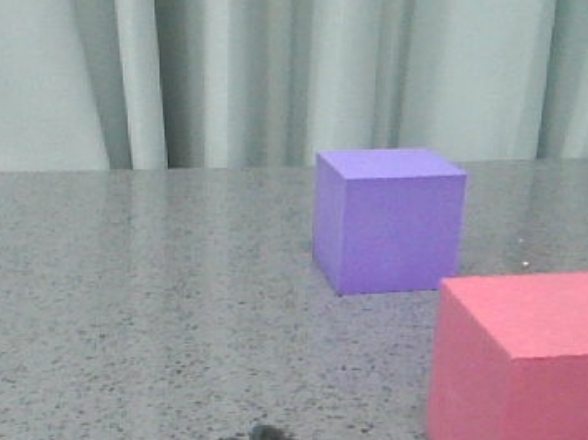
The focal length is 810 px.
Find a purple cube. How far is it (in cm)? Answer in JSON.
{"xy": [386, 201], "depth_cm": 39.1}
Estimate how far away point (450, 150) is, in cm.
68.1
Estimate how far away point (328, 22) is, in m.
0.624
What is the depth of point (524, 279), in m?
0.269
